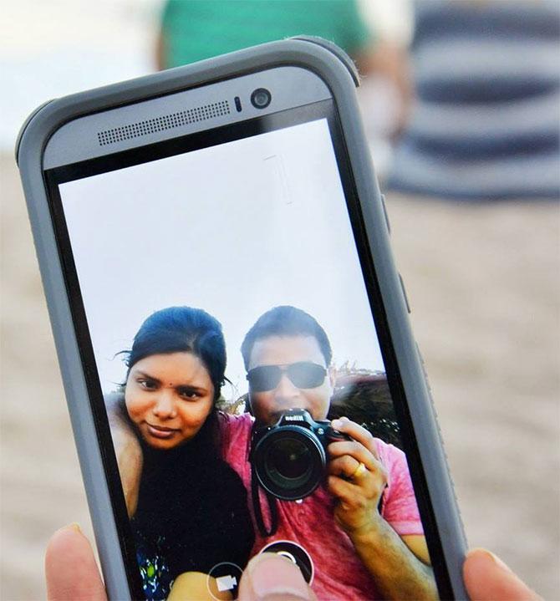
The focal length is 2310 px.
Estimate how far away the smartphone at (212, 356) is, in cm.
51.2
